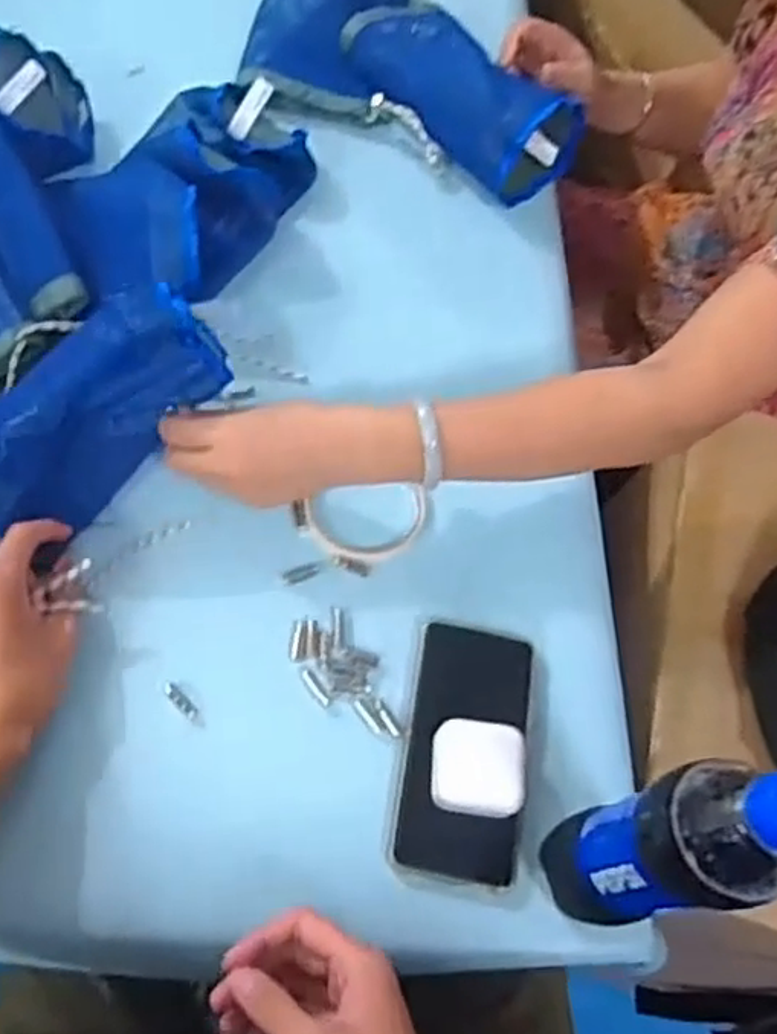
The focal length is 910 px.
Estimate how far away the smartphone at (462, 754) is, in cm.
57.9
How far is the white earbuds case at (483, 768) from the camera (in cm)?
56.5
